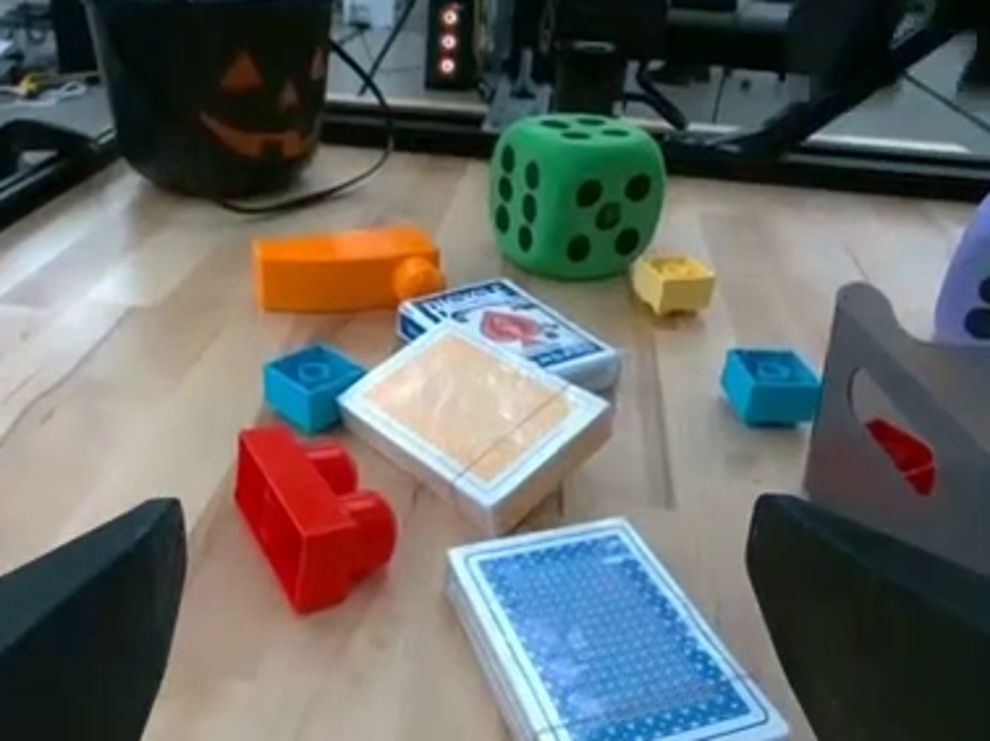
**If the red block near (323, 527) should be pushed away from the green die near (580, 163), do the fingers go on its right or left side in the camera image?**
right

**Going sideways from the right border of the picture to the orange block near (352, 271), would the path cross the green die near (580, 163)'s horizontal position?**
yes

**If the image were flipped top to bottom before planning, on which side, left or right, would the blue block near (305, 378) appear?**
left

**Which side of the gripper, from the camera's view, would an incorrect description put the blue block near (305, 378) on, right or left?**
right

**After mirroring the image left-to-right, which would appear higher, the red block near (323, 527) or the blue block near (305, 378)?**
the blue block

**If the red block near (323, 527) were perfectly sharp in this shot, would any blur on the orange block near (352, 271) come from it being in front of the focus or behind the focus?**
behind the focus

